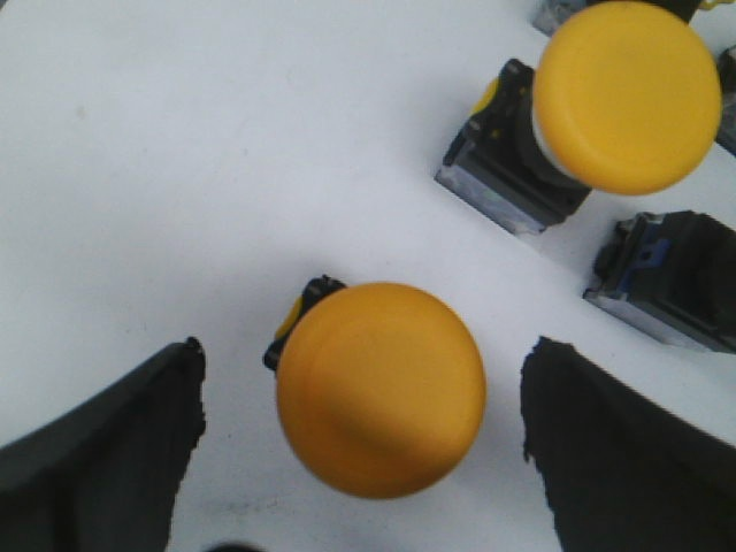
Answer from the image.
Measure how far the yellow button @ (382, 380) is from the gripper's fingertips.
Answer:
around 18 mm
